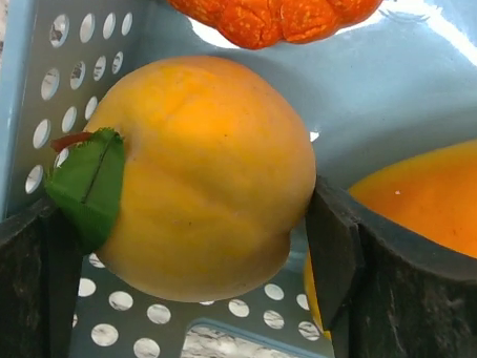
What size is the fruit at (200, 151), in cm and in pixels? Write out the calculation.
True size ≈ 7.1 cm
Edges: (191, 57), (215, 299)
Size in the image = √((215 - 191)² + (299 - 57)²) = 243 px
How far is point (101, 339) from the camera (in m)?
0.133
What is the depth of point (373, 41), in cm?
16.3
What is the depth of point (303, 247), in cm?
19.0
